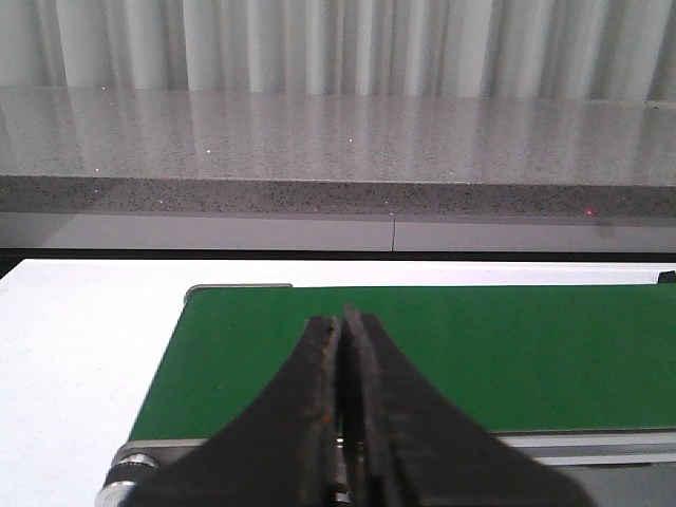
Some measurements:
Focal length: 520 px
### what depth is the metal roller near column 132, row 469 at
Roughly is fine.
238 mm, roughly.

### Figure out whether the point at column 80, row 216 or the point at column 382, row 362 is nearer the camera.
The point at column 382, row 362, it seems.

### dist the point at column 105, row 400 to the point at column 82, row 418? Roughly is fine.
Approximately 20 mm.

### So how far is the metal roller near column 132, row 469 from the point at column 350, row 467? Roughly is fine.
About 179 mm apart.

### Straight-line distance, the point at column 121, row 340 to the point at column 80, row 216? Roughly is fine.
195 mm or so.

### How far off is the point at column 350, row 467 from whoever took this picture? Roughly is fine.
That's 101 mm.

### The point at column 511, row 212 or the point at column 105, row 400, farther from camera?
The point at column 511, row 212 is more distant.

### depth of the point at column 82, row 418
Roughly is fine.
That's 359 mm.

